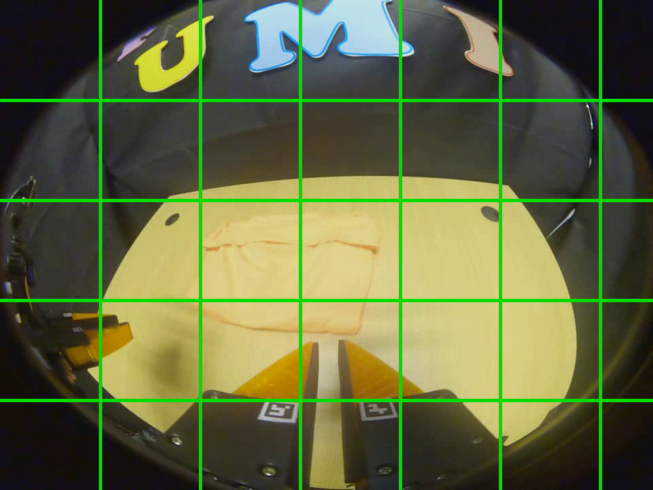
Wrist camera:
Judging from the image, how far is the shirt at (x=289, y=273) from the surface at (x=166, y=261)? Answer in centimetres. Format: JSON {"result_cm": 34.8}
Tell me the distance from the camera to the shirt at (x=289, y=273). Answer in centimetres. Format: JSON {"result_cm": 35.8}
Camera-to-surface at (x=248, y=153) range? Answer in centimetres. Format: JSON {"result_cm": 54.6}
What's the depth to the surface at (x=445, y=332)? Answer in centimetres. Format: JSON {"result_cm": 24.6}
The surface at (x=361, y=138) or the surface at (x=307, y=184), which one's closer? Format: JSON {"result": "surface at (x=361, y=138)"}
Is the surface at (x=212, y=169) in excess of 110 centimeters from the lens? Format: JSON {"result": false}
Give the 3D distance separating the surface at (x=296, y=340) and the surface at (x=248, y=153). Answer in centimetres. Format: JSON {"result_cm": 55.6}
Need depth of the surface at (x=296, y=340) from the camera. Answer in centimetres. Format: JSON {"result_cm": 27.2}
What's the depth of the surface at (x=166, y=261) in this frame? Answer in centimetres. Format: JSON {"result_cm": 43.6}
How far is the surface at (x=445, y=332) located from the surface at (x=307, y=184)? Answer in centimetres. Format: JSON {"result_cm": 51.3}
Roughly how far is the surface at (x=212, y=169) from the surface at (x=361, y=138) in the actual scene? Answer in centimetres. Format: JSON {"result_cm": 48.0}
